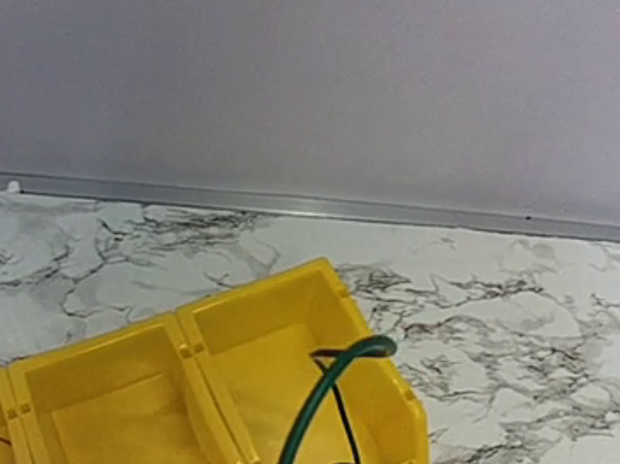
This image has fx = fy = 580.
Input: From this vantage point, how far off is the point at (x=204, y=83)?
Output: Approximately 0.472 m.
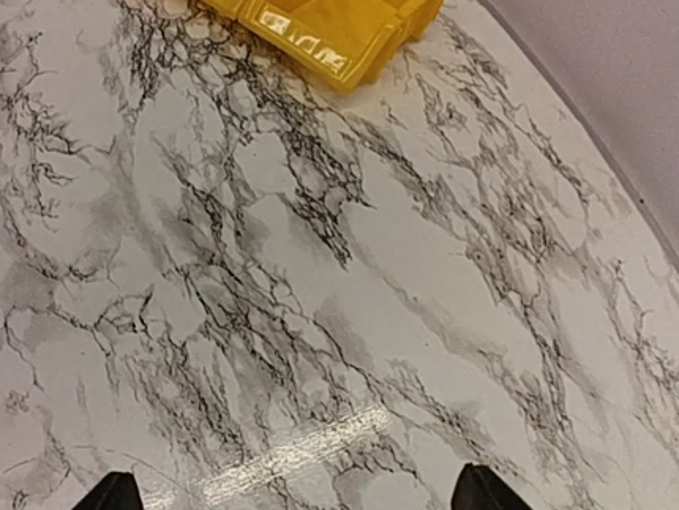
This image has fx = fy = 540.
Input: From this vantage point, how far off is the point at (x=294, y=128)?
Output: Approximately 0.425 m.
